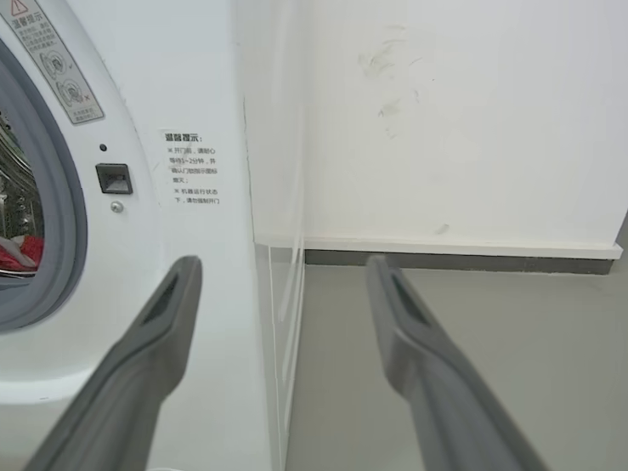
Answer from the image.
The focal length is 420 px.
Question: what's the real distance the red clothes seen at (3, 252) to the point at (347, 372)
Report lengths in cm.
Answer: Straight line: 55.6 centimetres.

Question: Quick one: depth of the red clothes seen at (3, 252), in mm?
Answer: That's 475 millimetres.

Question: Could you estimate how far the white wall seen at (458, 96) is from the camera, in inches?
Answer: It's 31.6 inches away.

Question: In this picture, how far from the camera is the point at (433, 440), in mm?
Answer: About 75 millimetres.

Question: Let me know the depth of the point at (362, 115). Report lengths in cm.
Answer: About 82.9 centimetres.

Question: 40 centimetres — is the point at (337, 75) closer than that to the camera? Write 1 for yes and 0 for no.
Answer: 0

